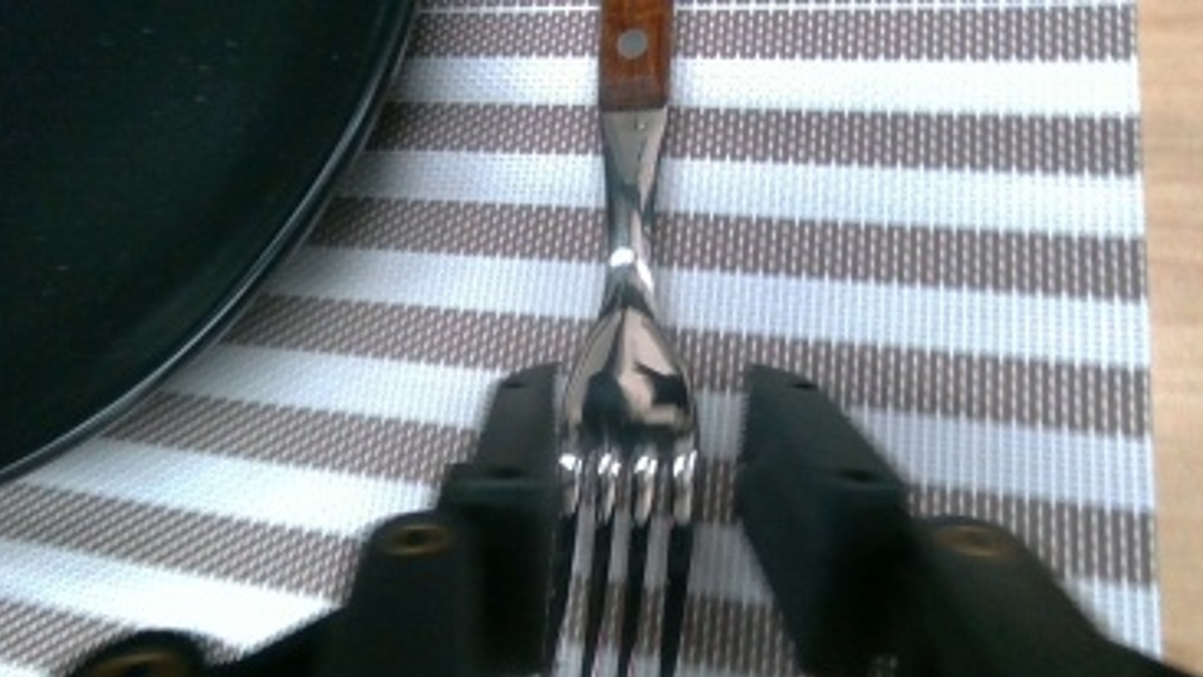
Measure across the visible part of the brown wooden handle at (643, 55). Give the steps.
Real size ≈ 1.2 cm
Edges: (603, 55), (668, 55)
Size in pixels = 668 − 603 = 65 px
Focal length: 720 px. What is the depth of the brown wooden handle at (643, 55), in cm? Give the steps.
Distance = focal length × real size / size in pixels = 720 × 1.2 / 65 = 13.3 cm
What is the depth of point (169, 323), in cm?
12.3
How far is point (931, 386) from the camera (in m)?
0.12
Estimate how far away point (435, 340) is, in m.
0.14
